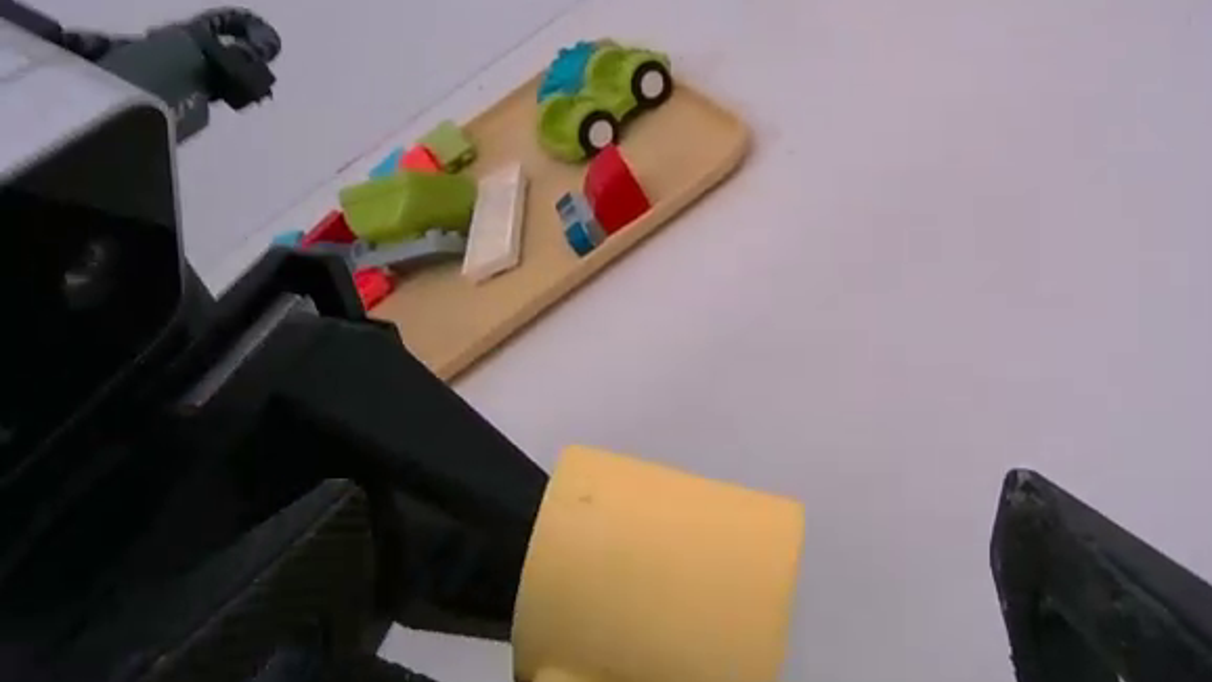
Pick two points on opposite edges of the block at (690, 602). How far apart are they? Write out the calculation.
True size ~ 3.1 cm
Endpoints: (523, 575), (788, 618)
Apparent size = sqrt((788 - 523)**2 + (618 - 575)**2) = 268 px
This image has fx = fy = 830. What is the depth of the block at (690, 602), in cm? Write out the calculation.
Distance = focal length * true size / apparent size = 830 * 3.1 / 268 = 9.6 cm
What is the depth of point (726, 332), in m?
0.358
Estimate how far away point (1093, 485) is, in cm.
23.9
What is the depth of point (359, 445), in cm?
12.3
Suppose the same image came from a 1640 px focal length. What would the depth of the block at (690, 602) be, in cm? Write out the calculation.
Distance = focal length * true size / apparent size = 1640 * 3.1 / 268 = 19.0 cm
